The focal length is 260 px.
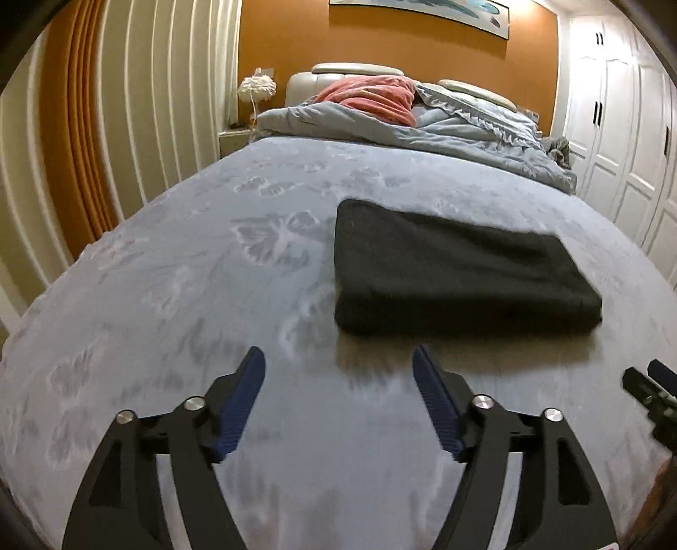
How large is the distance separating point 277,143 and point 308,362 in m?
0.924

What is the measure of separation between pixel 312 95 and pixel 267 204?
142.9cm

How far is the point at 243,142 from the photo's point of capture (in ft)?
4.991

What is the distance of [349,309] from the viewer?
0.178 meters

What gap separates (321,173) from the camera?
0.529m

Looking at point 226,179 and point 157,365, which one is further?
point 226,179

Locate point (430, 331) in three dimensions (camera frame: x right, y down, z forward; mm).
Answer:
(70, 38, 194)

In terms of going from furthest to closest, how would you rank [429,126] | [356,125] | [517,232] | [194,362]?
[429,126]
[356,125]
[517,232]
[194,362]

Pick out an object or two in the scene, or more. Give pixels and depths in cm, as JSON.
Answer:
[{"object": "grey bedspread", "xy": [191, 271], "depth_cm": 23.9}, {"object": "pants", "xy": [461, 271], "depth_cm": 21.7}]

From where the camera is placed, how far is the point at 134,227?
320 millimetres

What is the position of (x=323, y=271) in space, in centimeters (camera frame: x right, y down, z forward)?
(-1.7, -1.1, 25.4)

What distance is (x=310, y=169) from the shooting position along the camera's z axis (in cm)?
55.6

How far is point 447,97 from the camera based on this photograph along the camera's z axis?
109.4 cm

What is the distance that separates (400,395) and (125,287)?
28.4cm

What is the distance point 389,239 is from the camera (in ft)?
0.823

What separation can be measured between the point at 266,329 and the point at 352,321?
0.216 ft

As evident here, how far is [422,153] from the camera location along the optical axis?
0.893 metres

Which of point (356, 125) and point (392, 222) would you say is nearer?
point (392, 222)
